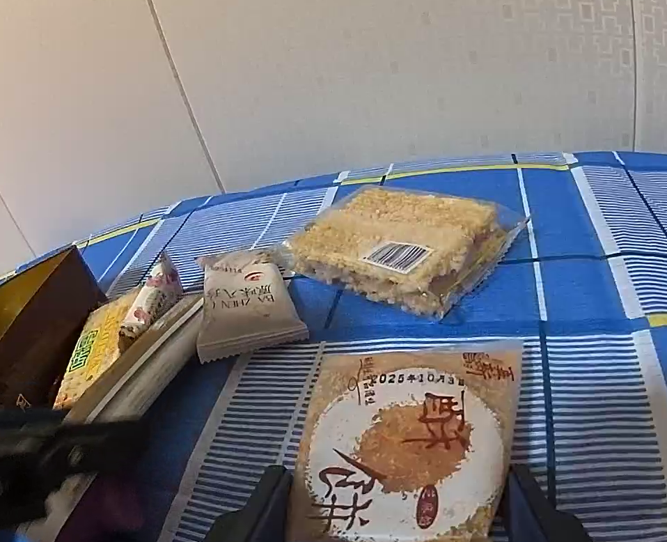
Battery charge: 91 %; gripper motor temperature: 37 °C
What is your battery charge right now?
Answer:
It's 91 %.
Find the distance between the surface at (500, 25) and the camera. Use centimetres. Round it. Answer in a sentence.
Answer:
The distance from the camera to the surface at (500, 25) is 28 cm.
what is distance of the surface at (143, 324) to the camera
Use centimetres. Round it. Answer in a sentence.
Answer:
The range from the camera to the surface at (143, 324) is 21 cm.
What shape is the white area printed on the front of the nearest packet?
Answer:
It is round.
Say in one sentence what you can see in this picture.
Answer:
Several packaged snacks are laid out on a blue and white checked cloth, with one packet between the gripper's fingers at the front.
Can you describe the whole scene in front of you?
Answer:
A table covered with a blue, white and yellow checked cloth stands in front of a pale wall. Wrapped snacks are spread over it, including a clear pack of crumbly golden blocks with a barcode label and a small pale sachet. At the left there is an open box with more packets beside it, and my dark gripper is visible at the bottom of the view.
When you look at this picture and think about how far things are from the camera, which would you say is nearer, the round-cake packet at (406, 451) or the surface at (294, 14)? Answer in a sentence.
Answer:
Of the round-cake packet at (406, 451) and the surface at (294, 14), the camera is closer to the round-cake packet at (406, 451).
